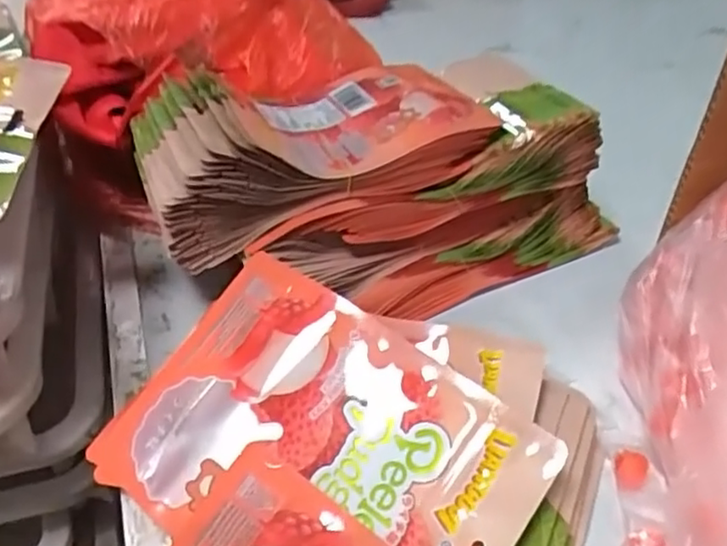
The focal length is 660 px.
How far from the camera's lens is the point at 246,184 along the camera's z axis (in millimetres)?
439

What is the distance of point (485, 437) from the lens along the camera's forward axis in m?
0.339

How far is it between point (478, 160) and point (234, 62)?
9.36 inches

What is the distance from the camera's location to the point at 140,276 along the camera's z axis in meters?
0.531

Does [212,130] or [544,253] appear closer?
[212,130]

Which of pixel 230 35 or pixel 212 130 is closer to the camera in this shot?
pixel 212 130

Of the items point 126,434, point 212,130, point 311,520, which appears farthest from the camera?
point 212,130

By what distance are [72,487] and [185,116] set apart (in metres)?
0.294

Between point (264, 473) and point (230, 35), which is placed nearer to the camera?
point (264, 473)

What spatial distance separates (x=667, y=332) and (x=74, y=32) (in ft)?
1.701

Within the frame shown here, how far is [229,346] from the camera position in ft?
1.286

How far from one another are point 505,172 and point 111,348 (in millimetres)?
323

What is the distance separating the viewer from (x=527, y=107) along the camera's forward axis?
52.0 centimetres

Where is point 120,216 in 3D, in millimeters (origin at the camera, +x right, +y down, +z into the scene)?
(-209, -49, 564)

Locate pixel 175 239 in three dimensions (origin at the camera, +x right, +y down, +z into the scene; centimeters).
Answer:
(-12.8, -2.3, 44.5)

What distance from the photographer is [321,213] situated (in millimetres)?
468

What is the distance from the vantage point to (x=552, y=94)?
20.32 inches

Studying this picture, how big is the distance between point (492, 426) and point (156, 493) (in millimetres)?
188

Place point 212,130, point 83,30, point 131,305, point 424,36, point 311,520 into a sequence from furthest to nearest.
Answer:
point 424,36, point 83,30, point 131,305, point 212,130, point 311,520

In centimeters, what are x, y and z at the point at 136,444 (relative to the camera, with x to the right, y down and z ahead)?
(-12.9, 9.8, 37.4)

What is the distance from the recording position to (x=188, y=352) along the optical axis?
1.317 feet

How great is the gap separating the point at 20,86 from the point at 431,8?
0.586 meters

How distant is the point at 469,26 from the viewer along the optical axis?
90.7cm
